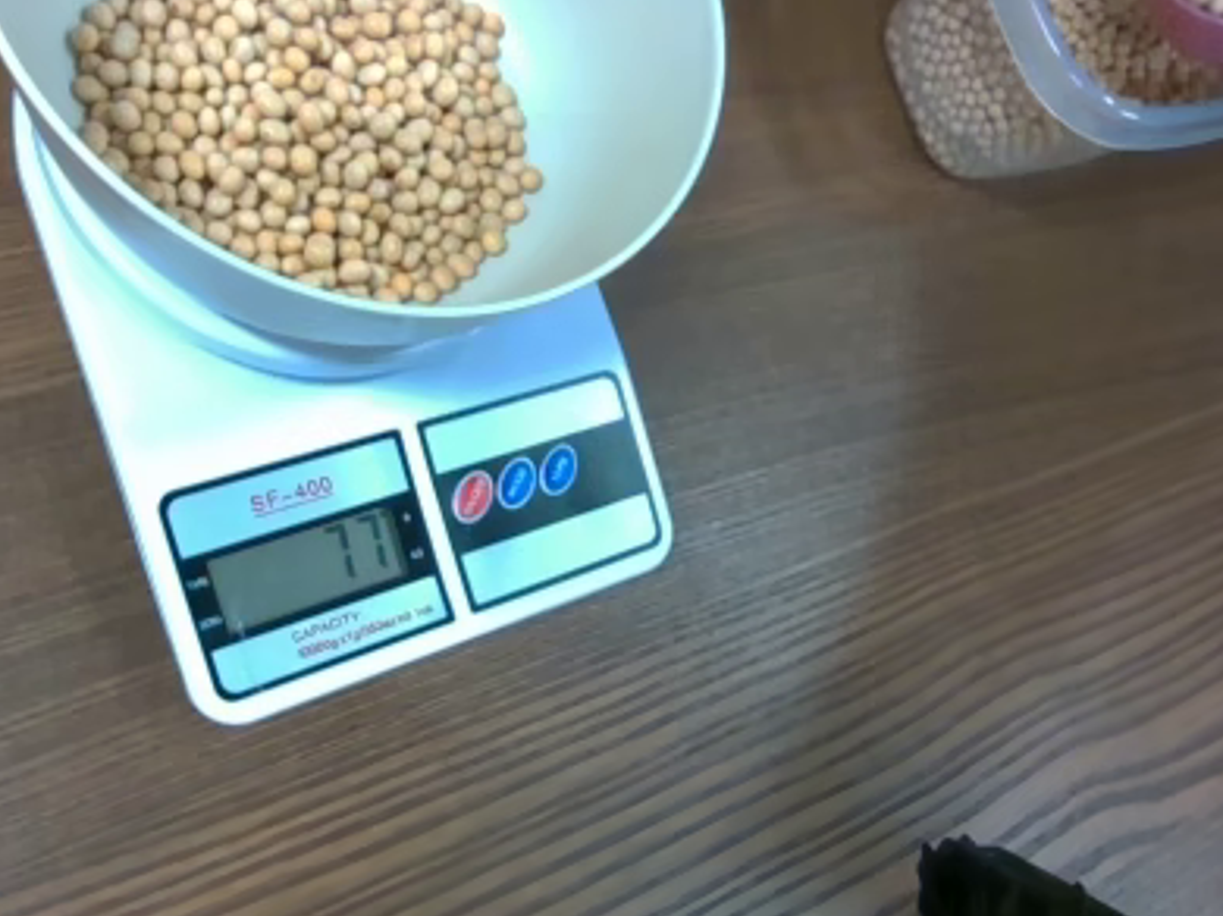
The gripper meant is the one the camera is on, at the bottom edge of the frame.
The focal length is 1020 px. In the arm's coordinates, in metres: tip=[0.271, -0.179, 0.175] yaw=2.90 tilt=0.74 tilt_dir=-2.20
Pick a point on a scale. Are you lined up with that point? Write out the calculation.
Scale: at (393, 494)
Where the gripper would land if lowered vertically: (234, 801)
Gap right in the image ~ 0.035 m
Gap up in the image ~ 0.083 m
Image right, in the arm's axes = (cos(yaw), sin(yaw)) = (cos(2.90), sin(2.90)) = (-0.971, 0.239)
Image up, in the arm's axes = (-sin(yaw), cos(yaw)) = (-0.239, -0.971)
Move = gap right * image right + gap up * image up = 0.035 * (-0.971, 0.239) + 0.083 * (-0.239, -0.971) = (-0.054, -0.072) m
New position = tip + move = (0.271, -0.179) + (-0.054, -0.072) = (0.217, -0.251) m
Distance to move = sqrt((-0.054)**2 + (-0.072)**2) = 0.090 m
Lined up (within 0.02 m)? 0.090 >= 0.02, so no
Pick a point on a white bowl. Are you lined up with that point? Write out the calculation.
White bowl: at (616, 23)
Where the gripper would land if lowered vertically: (234, 801)
Gap right in the image ~ 0.076 m
Gap up in the image ~ 0.200 m
Image right, in the arm's axes = (cos(yaw), sin(yaw)) = (cos(2.90), sin(2.90)) = (-0.971, 0.239)
Image up, in the arm's axes = (-sin(yaw), cos(yaw)) = (-0.239, -0.971)
Move = gap right * image right + gap up * image up = 0.076 * (-0.971, 0.239) + 0.200 * (-0.239, -0.971) = (-0.122, -0.176) m
New position = tip + move = (0.271, -0.179) + (-0.122, -0.176) = (0.149, -0.355) m
Distance to move = sqrt((-0.122)**2 + (-0.176)**2) = 0.214 m
Lined up (within 0.02 m)? 0.214 >= 0.02, so no
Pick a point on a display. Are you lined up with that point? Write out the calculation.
Display: at (296, 572)
Where the gripper would land if lowered vertically: (234, 801)
Gap right in the image ~ 0.010 m
Gap up in the image ~ 0.059 m
Image right, in the arm's axes = (cos(yaw), sin(yaw)) = (cos(2.90), sin(2.90)) = (-0.971, 0.239)
Image up, in the arm's axes = (-sin(yaw), cos(yaw)) = (-0.239, -0.971)
Move = gap right * image right + gap up * image up = 0.010 * (-0.971, 0.239) + 0.059 * (-0.239, -0.971) = (-0.024, -0.055) m
New position = tip + move = (0.271, -0.179) + (-0.024, -0.055) = (0.247, -0.234) m
Distance to move = sqrt((-0.024)**2 + (-0.055)**2) = 0.060 m
Lined up (within 0.02 m)? 0.060 >= 0.02, so no
